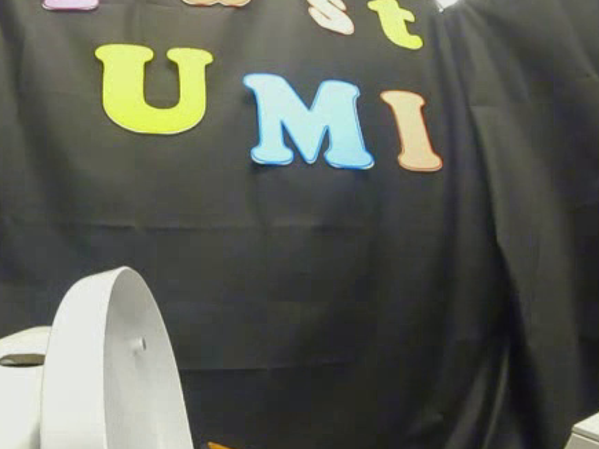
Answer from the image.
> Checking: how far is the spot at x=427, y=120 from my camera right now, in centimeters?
153.3
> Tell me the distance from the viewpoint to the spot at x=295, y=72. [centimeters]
137.4
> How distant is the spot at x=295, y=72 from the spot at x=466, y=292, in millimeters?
943
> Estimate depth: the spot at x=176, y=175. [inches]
44.8
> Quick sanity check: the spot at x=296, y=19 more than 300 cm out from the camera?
no
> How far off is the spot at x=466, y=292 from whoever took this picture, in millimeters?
1405
